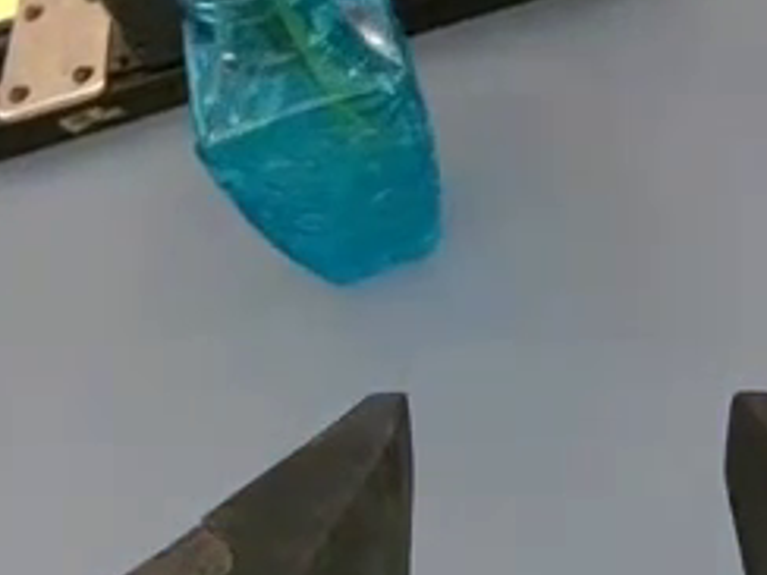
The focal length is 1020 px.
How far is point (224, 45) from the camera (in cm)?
28.8
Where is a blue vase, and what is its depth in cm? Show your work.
Location: (315, 117)
Endpoints: (192, 122), (414, 66)
Span in pixels = √((414 - 192)² + (122 - 66)²) = 229 px
True span ≈ 6.6 cm
Depth = focal length × true span / span in pixels = 1020 × 6.6 / 229 = 29.4 cm
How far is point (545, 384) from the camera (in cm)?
32.5
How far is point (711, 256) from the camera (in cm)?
33.8
